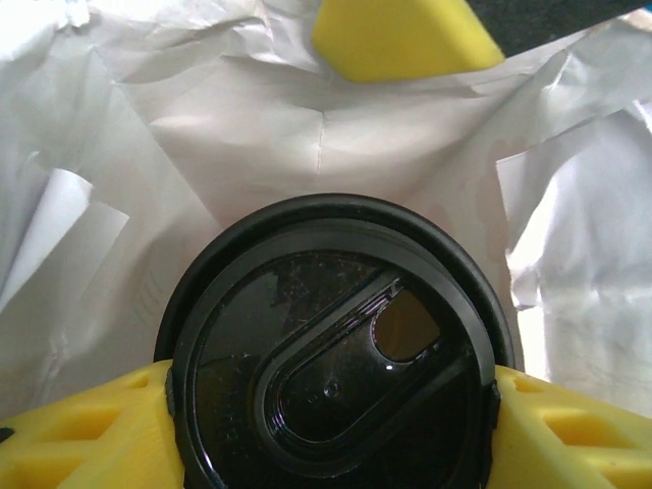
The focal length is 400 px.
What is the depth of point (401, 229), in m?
0.088
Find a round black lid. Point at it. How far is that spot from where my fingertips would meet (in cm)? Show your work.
Where the fingertips would meet: pixel (331, 389), depth ≈ 9.3 cm
Round black lid: pixel (329, 336), depth ≈ 8.3 cm
Forward = object depth − fingertip depth = 8.3 − 9.3 = -1.0 cm
Right of the fingertips ≈ -0.1 cm
Down from the fingertips ≈ -1.5 cm
Distance = √(forward² + right² + down²) = √((-1.0)² + (-0.1)² + (-1.5)²) = 1.8 cm
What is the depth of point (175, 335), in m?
0.091
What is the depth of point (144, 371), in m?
0.085
